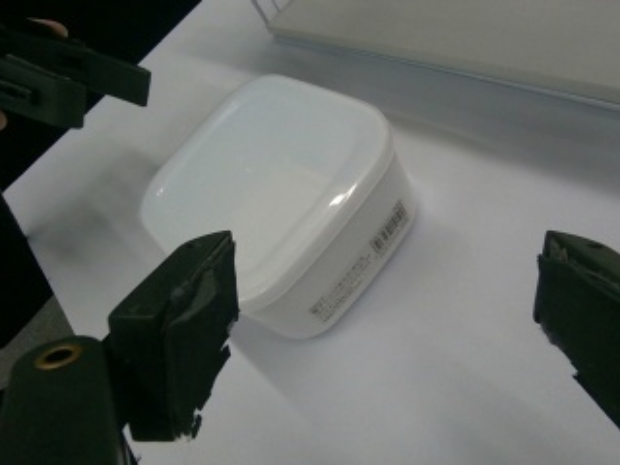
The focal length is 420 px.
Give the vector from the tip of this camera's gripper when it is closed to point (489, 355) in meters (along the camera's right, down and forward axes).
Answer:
(0.058, 0.045, 0.063)

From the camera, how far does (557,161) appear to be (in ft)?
0.663

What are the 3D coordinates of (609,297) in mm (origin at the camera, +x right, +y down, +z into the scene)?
(52, 11, 68)

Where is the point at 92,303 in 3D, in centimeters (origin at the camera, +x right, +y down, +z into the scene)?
(-16.1, 5.3, 32.8)

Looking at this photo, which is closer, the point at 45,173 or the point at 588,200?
the point at 588,200

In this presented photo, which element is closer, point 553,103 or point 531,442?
point 531,442

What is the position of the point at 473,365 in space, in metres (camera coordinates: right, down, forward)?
(0.071, 0.057, 0.176)

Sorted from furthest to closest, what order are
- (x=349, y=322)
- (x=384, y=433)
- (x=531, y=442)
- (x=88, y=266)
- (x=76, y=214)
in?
(x=76, y=214)
(x=88, y=266)
(x=349, y=322)
(x=384, y=433)
(x=531, y=442)

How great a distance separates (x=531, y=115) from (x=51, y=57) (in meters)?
0.283

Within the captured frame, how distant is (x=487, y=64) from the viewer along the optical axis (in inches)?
9.58

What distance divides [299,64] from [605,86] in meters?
0.237

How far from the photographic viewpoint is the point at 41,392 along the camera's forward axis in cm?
5.9

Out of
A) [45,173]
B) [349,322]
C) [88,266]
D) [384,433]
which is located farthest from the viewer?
[45,173]

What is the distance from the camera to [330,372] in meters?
0.207

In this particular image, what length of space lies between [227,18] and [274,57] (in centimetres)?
12.8

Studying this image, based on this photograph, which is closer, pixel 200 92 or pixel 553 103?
pixel 553 103

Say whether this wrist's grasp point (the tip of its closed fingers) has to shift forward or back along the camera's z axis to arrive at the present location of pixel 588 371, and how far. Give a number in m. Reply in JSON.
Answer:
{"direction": "back", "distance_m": 0.035}

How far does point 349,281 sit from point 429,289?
4.0 cm

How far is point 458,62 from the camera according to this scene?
25.8 centimetres

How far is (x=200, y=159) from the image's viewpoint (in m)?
0.235

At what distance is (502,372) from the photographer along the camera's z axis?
16.8 centimetres

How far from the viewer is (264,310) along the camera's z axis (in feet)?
0.587

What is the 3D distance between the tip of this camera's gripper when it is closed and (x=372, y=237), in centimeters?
8.7

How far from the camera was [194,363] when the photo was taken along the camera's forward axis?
75 millimetres

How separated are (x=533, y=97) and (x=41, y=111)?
0.267m

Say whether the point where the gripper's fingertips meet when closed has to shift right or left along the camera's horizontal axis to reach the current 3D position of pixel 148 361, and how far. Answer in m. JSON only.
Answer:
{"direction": "left", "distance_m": 0.044}
